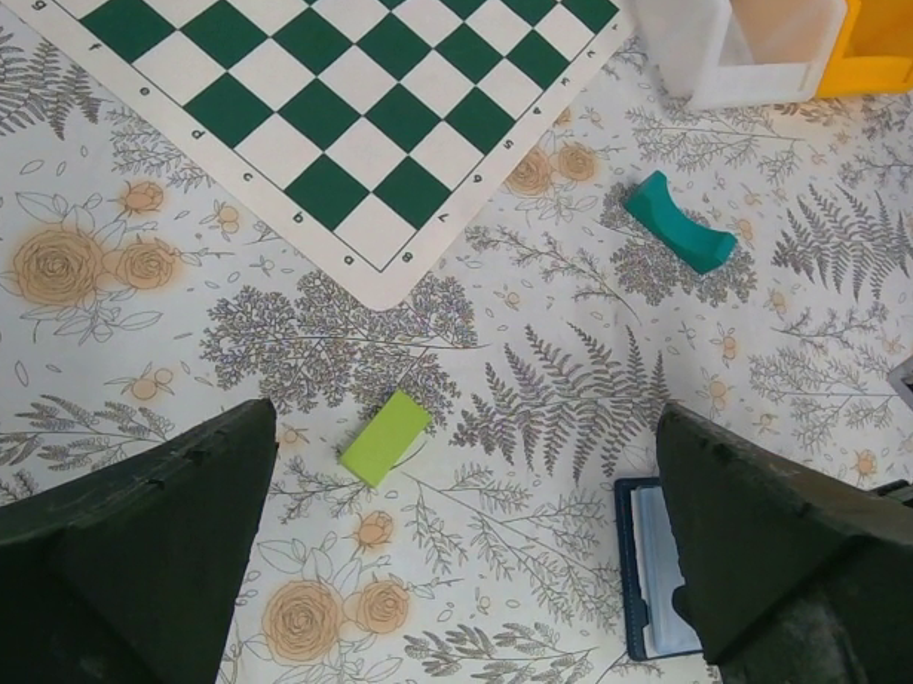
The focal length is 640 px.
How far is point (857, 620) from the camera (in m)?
0.07
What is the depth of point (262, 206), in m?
0.36
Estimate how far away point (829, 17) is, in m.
0.47
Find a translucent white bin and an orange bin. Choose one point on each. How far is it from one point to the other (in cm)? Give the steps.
Translucent white bin: pixel (741, 45), depth ≈ 52.1 cm
Orange bin: pixel (898, 17), depth ≈ 52.9 cm
Gap across the image ≈ 13.9 cm
Depth gap = 52.9 - 52.1 = 0.8 cm
Straight-line distance = √(gap across the image² + depth gap²) = √(13.9² + 0.8²) = 13.9 cm
